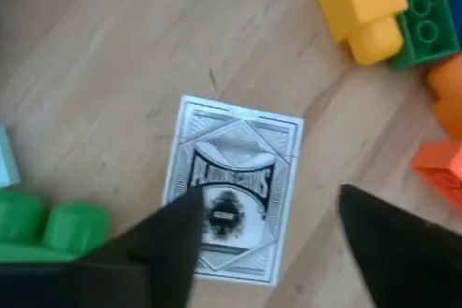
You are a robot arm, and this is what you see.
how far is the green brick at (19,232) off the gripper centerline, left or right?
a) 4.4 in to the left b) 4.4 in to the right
a)
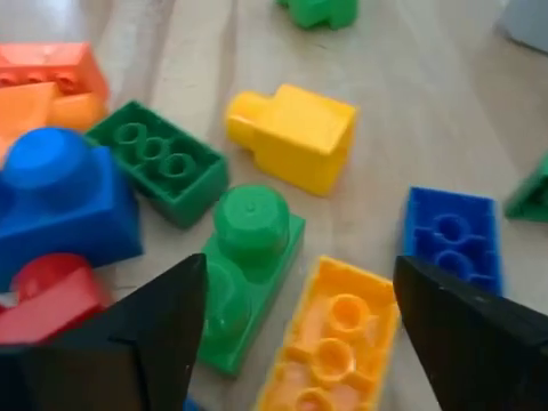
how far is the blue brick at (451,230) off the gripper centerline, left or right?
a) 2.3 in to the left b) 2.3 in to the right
b)
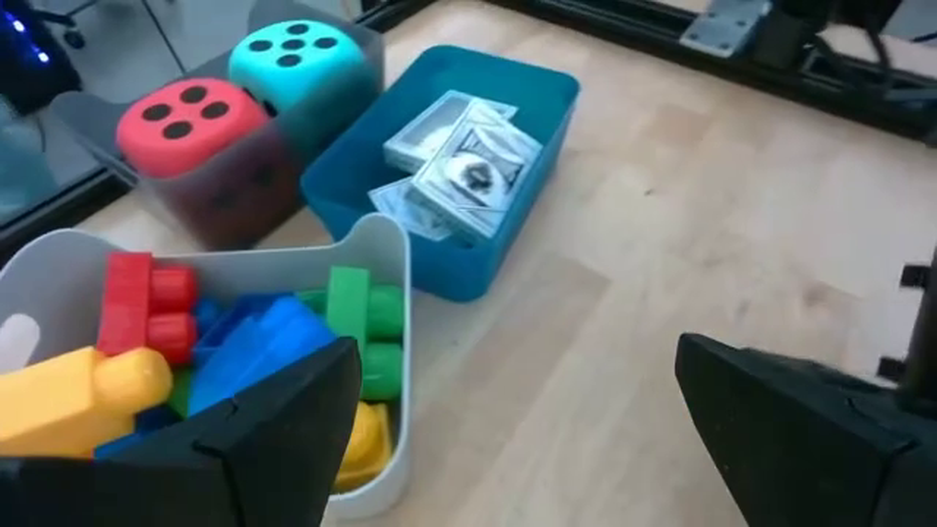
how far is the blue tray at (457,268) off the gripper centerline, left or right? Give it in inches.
0.7 in to the left.
